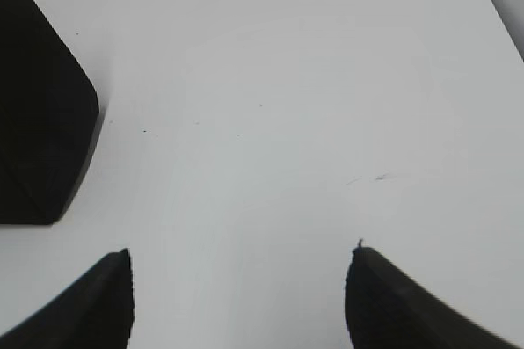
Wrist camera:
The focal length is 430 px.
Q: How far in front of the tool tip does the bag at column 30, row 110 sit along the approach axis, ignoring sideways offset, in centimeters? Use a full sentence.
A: Only counting the approach direction, the bag at column 30, row 110 is forward of the fingertip plane by 24.5 centimeters.
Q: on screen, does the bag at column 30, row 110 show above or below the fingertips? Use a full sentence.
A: The bag at column 30, row 110 appears above the fingertips in the image.
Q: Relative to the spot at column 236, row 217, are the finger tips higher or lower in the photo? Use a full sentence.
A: The finger tips are lower in the photo.
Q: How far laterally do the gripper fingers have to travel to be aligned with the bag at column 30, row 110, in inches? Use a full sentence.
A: For the fingers to line up with the bag at column 30, row 110, the hand should shift 6.3 inches left.
